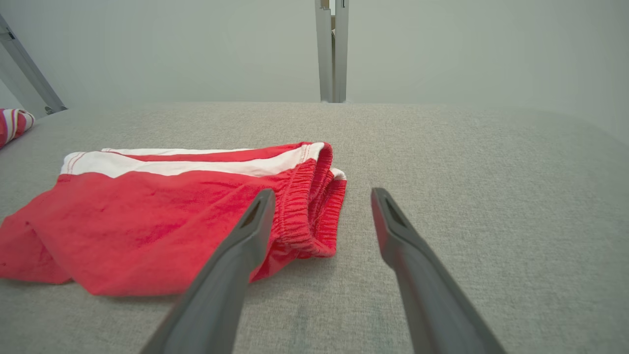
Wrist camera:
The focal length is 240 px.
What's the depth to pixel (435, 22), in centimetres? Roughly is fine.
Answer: 54
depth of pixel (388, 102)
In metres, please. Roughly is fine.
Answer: 0.68
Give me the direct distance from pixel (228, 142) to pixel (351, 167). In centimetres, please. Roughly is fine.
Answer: 16
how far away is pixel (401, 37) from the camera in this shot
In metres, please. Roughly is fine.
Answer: 0.58
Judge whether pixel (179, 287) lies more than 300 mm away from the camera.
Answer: no
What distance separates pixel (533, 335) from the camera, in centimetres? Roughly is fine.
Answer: 14
